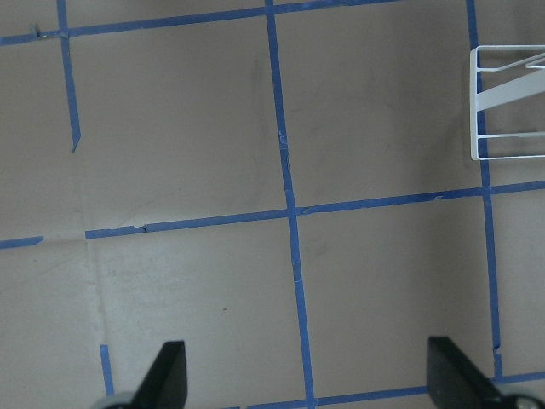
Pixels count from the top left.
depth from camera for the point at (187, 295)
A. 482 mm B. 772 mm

A

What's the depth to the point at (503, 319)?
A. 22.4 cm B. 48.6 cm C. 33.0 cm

B

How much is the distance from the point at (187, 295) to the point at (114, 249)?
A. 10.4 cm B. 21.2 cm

A

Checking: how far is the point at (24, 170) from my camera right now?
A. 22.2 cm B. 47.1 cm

B

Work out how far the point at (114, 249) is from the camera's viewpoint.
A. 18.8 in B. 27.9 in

A

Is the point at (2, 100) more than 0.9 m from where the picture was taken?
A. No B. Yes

A

